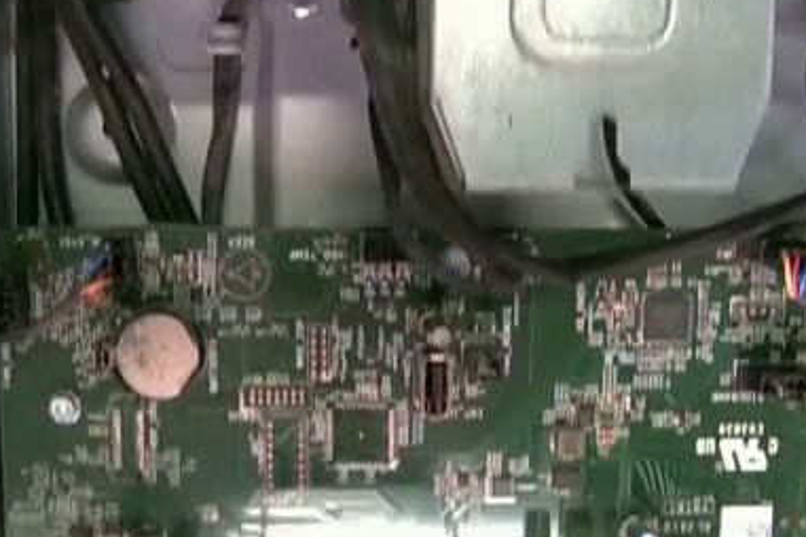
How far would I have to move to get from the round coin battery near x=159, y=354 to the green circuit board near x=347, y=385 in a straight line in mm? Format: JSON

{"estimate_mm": 46}

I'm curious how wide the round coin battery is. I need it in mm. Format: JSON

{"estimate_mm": 21}

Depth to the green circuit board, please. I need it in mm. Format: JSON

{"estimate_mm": 205}

